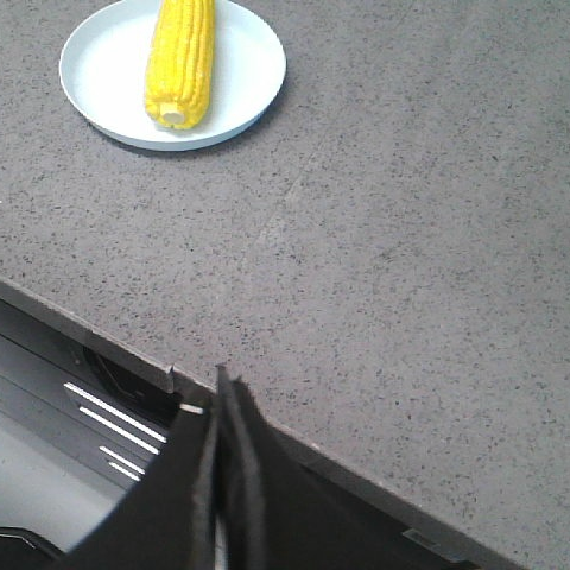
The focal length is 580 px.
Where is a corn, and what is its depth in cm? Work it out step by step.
Pixel: (179, 62)
Opposite edges: (148, 59), (213, 67)
Size in the image = sqrt((213 - 148)^2 + (67 - 59)^2) = 65 px
Physical size: about 5.0 cm
Distance = focal length * physical size / size in the image = 580 * 5.0 / 65 = 44.6 cm
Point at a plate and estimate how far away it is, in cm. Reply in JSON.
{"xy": [103, 69], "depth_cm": 49.7}
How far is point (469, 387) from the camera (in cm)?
35.4
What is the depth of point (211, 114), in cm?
47.0
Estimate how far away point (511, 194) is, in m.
0.43
